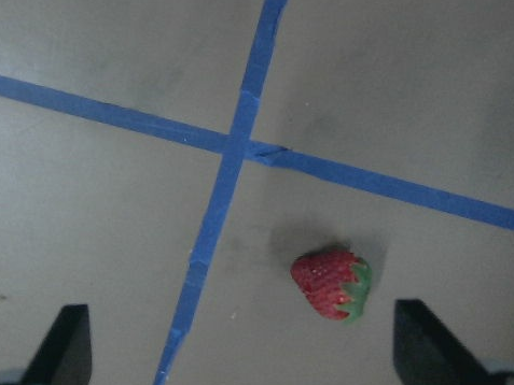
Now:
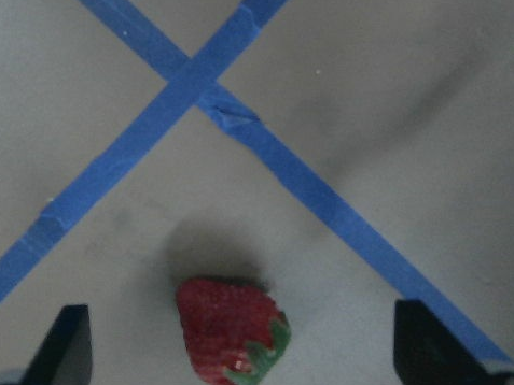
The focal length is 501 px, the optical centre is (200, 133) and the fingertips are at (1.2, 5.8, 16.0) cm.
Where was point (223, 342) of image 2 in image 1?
[326, 290]
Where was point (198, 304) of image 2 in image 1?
[304, 274]
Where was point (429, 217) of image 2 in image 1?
[430, 154]
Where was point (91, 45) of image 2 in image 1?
[170, 155]
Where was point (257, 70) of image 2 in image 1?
[270, 121]
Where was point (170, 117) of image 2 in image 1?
[234, 173]
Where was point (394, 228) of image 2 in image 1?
[410, 171]
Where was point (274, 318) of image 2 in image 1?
[352, 263]
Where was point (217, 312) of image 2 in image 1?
[316, 274]
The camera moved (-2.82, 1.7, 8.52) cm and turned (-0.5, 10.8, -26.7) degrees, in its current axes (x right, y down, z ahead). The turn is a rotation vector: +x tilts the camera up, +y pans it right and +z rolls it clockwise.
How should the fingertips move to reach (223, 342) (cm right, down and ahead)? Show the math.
Match in image 1: (326, 290)
Lens distortion: small
Corrected for the turn = (326, 290) rotated by (0.5, -10.8, 26.7) degrees = (152, 301)
Shift in x = 152 - 223 = -71 px
Pixels from centre = 152 - 200 = -48 px
Depth = (focal length * move right - pixels from centre * move ahead) / shift = (501 * (-2.82) - (-48) * 8.52) / (-71) = (-1412.82 - (-408.96)) / (-71) = -1003.86 / (-71) = 14.1 cm
Right of the camera = (x - centre x) * depth / focal length = (223 - 200) * 14.1 / 501 = 0.6 cm
Down from the camera = (y - centre y) * depth / focal length = (342 - 133) * 14.1 / 501 = 5.9 cm
Offset = (right, down, depth) - fingertips = (0.6, 5.9, 14.1) - (1.2, 5.8, 16.0) = (-0.6, 0.1, -1.9) cm
Between the fingers? yes
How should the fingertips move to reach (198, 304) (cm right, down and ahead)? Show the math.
Match in image 1: (304, 274)
Lens distortion: small
Corrected for the turn = (304, 274) rotated by (0.5, -10.8, 26.7) degrees = (139, 278)
Shift in x = 139 - 198 = -59 px
Pixels from centre = 139 - 200 = -61 px
Depth = (focal length * move right - pixels from centre * move ahead) / shift = (501 * (-2.82) - (-61) * 8.52) / (-59) = (-1412.82 - (-519.72)) / (-59) = -893.1 / (-59) = 15.1 cm
Right of the camera = (x - centre x) * depth / focal length = (198 - 200) * 15.1 / 501 = -0.1 cm
Down from the camera = (y - centre y) * depth / focal length = (304 - 133) * 15.1 / 501 = 5.2 cm
Offset = (right, down, depth) - fingertips = (-0.1, 5.2, 15.1) - (1.2, 5.8, 16.0) = (-1.3, -0.6, -0.9) cm
Between the fingers? yes
